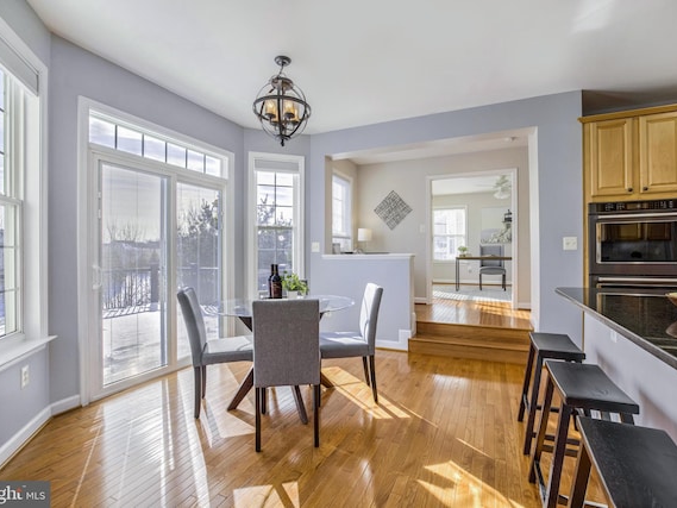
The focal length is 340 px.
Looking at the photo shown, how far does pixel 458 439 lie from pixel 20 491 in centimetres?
233

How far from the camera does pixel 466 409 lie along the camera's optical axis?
249 cm

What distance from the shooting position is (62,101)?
2.52 metres

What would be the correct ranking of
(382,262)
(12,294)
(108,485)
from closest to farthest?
(108,485), (12,294), (382,262)

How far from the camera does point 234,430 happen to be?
2268mm

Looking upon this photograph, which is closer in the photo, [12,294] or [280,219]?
[12,294]

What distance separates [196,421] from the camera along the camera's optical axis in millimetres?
2378

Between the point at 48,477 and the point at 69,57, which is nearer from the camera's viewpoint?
the point at 48,477

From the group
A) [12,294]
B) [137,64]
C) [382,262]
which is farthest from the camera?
[382,262]

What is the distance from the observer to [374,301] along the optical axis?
2.65m

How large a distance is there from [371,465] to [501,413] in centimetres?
113

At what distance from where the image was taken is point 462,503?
1578mm

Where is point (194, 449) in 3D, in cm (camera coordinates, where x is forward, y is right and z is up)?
(205, -84, -115)

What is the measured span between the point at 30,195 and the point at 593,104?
16.2 ft

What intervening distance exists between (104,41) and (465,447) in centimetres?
366

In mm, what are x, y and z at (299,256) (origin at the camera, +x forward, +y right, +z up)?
(4424, -496, -32)

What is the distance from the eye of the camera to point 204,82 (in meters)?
3.14

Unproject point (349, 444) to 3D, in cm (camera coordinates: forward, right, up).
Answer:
(207, 7, -115)

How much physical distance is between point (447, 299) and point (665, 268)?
11.1 ft

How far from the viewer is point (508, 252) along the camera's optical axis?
8019mm

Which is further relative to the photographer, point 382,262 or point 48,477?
point 382,262

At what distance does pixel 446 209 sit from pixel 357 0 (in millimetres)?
7300

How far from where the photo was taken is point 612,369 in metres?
1.96
